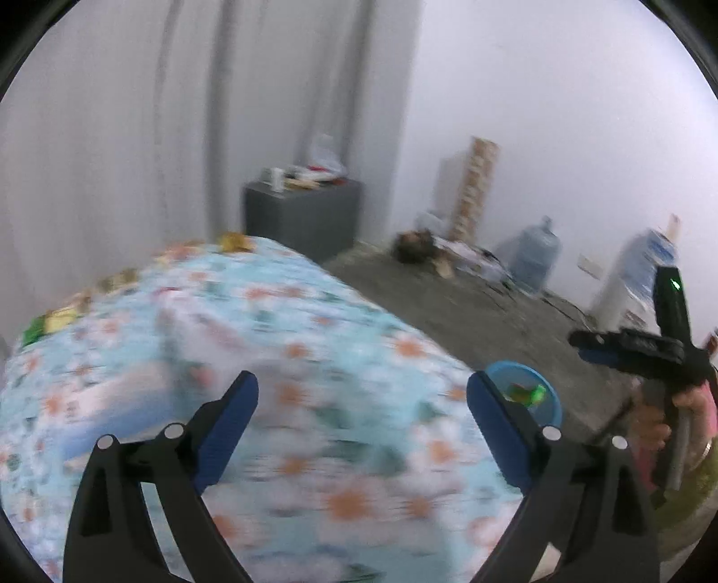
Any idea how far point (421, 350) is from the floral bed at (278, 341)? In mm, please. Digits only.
154
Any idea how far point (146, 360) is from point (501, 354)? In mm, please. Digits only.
1139
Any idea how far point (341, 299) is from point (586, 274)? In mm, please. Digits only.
1752
